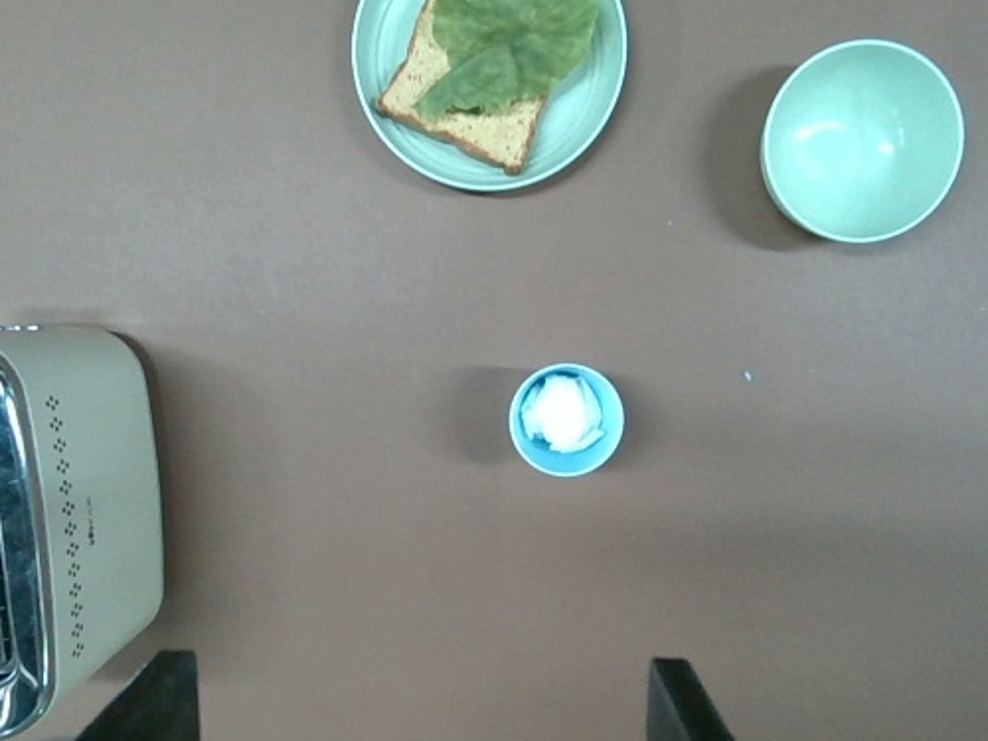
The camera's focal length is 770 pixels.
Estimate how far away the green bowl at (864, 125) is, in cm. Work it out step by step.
Actual span: about 13.8 cm
Edges: (862, 40), (862, 242)
Span in pixels = 242 - 40 = 202 px
Depth = focal length * actual span / span in pixels = 770 * 13.8 / 202 = 52.6 cm
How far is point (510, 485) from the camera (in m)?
0.615
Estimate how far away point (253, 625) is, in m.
0.634
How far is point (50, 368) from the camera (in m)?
0.483
